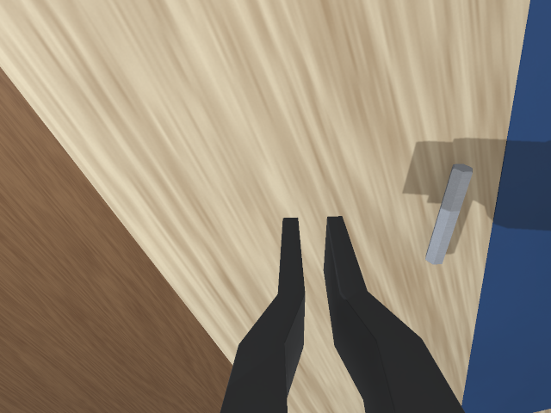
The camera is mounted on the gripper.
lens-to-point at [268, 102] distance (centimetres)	14.5
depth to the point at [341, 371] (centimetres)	24.0
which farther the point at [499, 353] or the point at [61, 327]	point at [61, 327]
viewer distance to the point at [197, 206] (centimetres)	16.4
